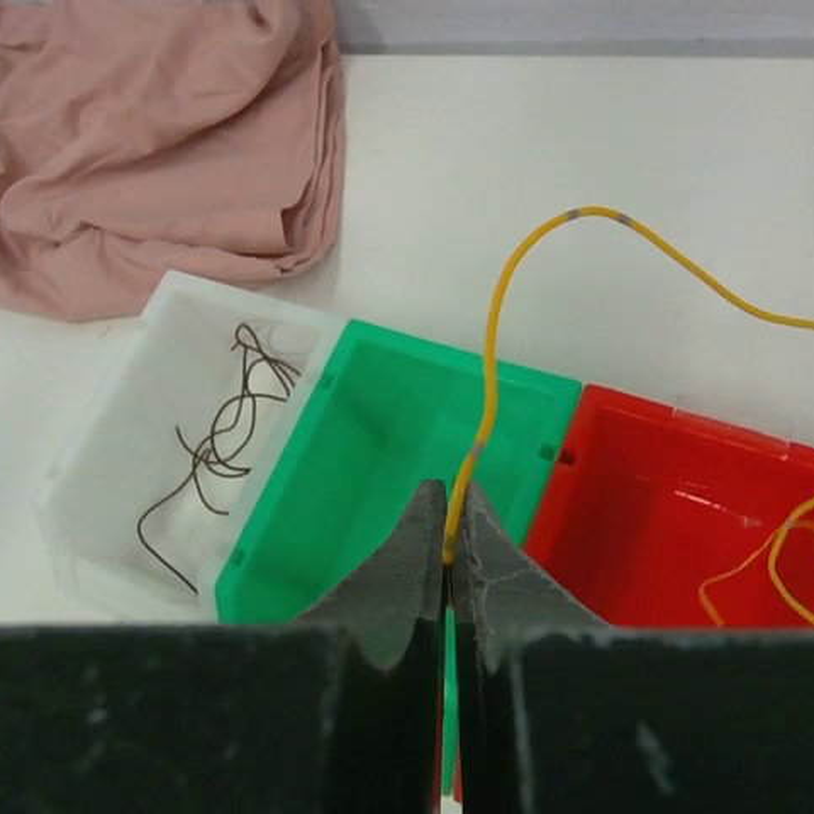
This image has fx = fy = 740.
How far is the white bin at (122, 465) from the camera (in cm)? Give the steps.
Actual size ≈ 18.0 cm
Edge pixels: (104, 608), (243, 290)
Apparent size = √((243 − 104)² + (608 − 290)²) = 347 px
Distance from the camera = focal length × actual size ÷ apparent size = 740 × 18.0 ÷ 347 = 38.4 cm
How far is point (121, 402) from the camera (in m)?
0.387
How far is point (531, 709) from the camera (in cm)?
3.2
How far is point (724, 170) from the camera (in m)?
0.432
